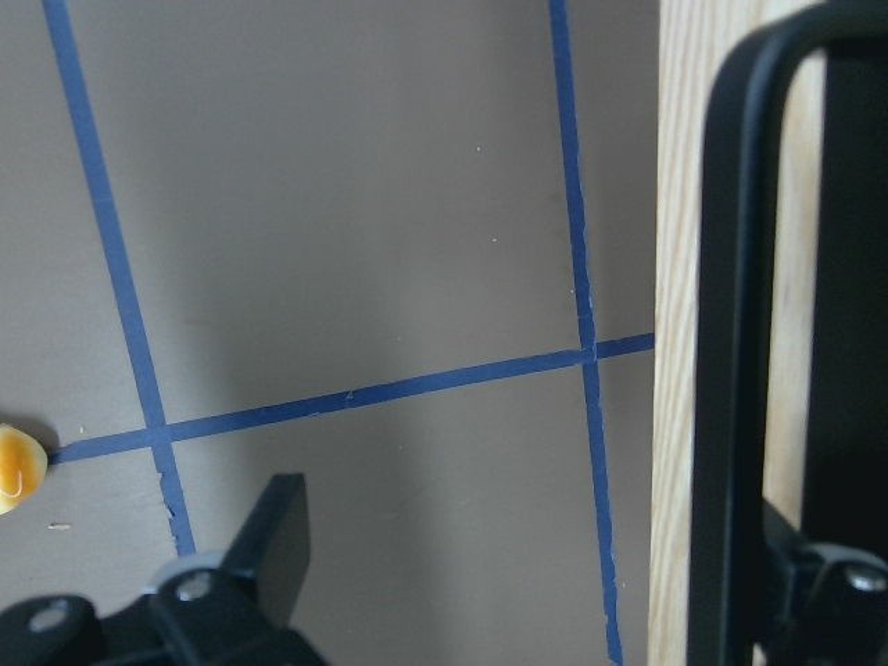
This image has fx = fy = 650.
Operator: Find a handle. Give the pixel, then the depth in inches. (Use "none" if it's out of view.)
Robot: x=729, y=360, 4.3 inches
